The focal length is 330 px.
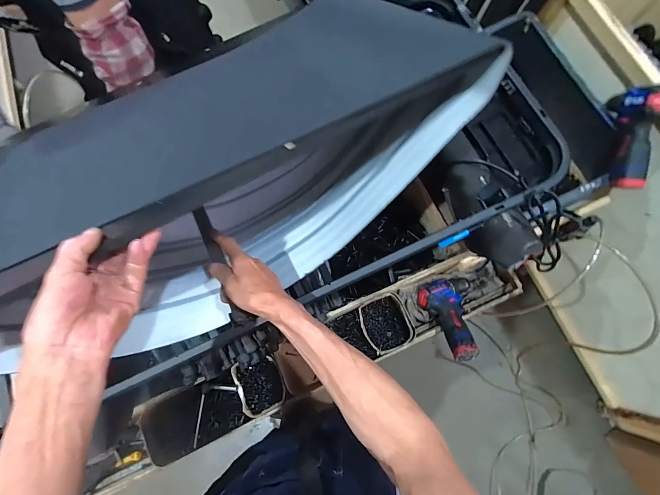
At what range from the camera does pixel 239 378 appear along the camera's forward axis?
29.32 inches

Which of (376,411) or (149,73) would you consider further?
(149,73)

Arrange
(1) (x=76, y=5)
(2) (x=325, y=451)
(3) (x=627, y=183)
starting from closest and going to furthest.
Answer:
(2) (x=325, y=451) → (1) (x=76, y=5) → (3) (x=627, y=183)

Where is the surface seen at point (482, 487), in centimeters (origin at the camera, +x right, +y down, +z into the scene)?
(59.1, 93.4, 128.2)

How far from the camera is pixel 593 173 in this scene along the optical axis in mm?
782

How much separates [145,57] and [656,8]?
1510mm

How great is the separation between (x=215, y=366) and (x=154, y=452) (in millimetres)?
233

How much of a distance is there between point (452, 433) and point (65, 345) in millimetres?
1432

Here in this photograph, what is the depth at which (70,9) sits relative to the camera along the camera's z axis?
58.1 cm

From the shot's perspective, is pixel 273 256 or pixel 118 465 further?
pixel 118 465

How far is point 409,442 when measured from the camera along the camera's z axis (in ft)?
1.07

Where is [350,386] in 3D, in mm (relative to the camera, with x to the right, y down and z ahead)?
(23, 159, 378)

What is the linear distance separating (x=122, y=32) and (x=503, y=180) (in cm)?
76.6

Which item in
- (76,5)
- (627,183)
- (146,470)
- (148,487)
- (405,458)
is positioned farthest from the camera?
(148,487)

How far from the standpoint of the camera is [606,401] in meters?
1.26

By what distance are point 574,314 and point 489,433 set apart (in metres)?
0.56

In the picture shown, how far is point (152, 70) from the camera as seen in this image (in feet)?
2.33

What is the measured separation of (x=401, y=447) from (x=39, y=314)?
0.35 meters

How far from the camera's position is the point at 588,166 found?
79.7 centimetres

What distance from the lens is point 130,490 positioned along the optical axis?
1005 mm

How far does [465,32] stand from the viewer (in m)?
0.59

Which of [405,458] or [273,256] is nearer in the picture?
[405,458]

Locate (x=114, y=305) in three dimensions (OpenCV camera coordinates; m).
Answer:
(-0.208, 0.056, 0.318)
